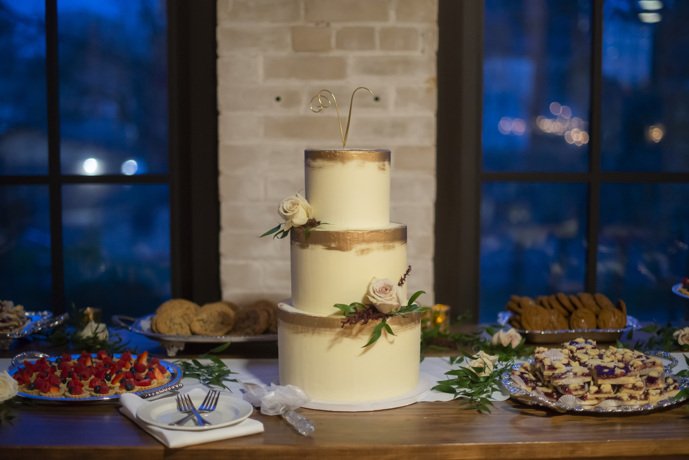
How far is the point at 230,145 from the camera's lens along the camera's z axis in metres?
2.08

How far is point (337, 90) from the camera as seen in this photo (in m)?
2.06

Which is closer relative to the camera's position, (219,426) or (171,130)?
(219,426)

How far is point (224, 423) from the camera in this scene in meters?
1.18

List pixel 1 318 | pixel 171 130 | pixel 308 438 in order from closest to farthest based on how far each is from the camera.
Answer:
pixel 308 438
pixel 1 318
pixel 171 130

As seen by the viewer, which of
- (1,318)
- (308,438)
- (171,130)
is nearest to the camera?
(308,438)

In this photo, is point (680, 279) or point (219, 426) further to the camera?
point (680, 279)

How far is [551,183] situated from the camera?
239cm

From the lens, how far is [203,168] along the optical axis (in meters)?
2.23

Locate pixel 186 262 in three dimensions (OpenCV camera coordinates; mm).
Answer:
(-580, 121, 2296)

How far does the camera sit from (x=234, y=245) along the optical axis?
2114 mm

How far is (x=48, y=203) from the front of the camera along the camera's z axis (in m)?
2.39

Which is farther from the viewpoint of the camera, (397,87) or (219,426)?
(397,87)

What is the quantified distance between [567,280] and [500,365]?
997mm

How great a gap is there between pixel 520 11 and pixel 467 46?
28cm

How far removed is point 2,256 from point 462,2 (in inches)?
77.0

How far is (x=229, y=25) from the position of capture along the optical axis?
206 centimetres

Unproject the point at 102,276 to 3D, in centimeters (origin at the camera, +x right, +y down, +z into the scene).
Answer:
(-94, 18, 244)

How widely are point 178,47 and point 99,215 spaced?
27.9 inches

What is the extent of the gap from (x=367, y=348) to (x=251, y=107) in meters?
1.07

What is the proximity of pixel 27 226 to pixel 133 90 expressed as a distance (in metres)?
0.66

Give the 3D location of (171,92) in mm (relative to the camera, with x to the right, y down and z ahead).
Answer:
(-612, -484, 2213)

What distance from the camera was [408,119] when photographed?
81.2 inches
